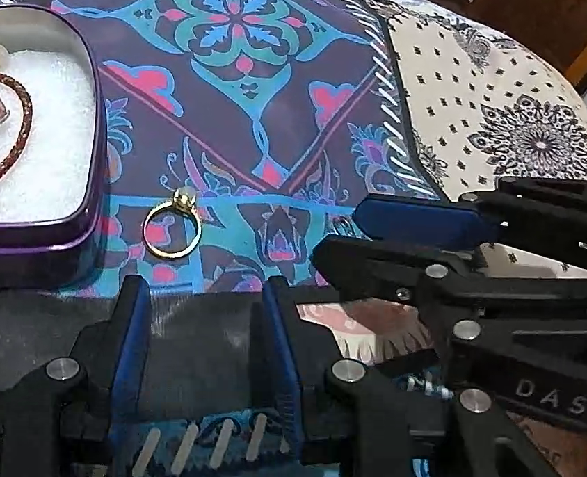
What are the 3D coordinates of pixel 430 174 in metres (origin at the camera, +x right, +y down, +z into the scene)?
(0.076, -0.033, 0.227)

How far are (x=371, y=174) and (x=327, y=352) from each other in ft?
0.418

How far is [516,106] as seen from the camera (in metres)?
0.284

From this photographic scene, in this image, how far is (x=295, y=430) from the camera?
7.5cm

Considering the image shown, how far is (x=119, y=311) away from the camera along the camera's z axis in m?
0.096

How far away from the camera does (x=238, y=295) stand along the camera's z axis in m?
0.135

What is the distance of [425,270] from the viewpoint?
124 millimetres

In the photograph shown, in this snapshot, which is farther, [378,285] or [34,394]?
[378,285]

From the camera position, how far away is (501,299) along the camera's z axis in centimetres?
10.9

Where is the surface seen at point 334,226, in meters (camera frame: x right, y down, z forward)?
(0.017, -0.005, 0.174)

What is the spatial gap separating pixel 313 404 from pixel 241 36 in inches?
6.85

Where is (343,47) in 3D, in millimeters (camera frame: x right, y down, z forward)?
(31, -103, 218)

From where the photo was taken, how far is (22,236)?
0.087 metres

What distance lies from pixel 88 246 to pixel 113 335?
0.097ft

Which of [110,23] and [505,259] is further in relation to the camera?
[505,259]

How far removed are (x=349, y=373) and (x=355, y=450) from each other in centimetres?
2.0

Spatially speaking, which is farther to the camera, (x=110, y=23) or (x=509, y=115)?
(x=509, y=115)

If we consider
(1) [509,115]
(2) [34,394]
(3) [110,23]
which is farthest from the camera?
(1) [509,115]

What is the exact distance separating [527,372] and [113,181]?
0.450ft

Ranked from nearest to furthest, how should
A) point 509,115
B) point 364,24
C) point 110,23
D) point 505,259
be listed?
1. point 110,23
2. point 505,259
3. point 364,24
4. point 509,115

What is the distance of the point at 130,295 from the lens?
10.2 cm

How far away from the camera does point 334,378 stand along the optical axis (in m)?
0.081

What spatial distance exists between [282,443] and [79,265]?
0.077m
